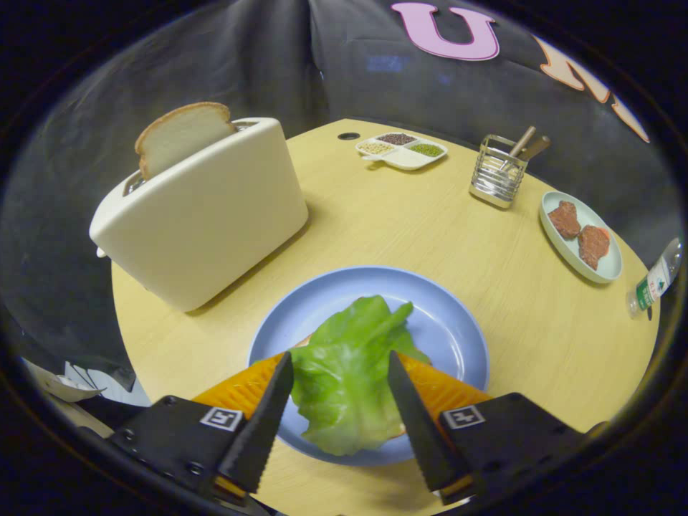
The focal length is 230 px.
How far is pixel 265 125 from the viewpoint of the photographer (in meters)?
0.176

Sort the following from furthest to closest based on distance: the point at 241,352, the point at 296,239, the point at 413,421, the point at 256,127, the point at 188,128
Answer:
1. the point at 296,239
2. the point at 241,352
3. the point at 256,127
4. the point at 188,128
5. the point at 413,421

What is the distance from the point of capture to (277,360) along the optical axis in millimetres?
127

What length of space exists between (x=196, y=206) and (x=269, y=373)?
0.164 m

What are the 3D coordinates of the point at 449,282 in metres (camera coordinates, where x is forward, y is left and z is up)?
(0.252, -0.122, -0.032)

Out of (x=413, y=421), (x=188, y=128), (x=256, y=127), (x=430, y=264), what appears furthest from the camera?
(x=430, y=264)

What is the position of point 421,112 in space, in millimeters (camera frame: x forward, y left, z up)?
(536, -224, 491)

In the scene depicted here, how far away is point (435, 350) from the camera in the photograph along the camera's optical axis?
0.190 m

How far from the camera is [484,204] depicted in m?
0.322

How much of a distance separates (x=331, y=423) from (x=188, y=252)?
8.05 inches

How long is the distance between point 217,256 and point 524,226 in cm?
42.5

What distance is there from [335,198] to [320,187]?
0.154 feet

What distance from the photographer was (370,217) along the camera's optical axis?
32.7 centimetres

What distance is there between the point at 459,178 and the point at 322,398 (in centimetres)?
42.5

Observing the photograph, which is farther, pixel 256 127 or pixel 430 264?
pixel 430 264

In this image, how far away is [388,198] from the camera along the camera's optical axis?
34.9 cm

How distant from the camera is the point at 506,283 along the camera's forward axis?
238 millimetres

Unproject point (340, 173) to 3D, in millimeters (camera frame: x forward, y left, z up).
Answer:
(407, 8, 179)

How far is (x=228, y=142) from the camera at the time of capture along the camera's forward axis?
16.0 centimetres

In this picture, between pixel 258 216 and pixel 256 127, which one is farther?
pixel 258 216

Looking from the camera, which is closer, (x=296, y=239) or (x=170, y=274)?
(x=170, y=274)

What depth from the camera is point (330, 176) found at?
1.324ft

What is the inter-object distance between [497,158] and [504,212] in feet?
0.335
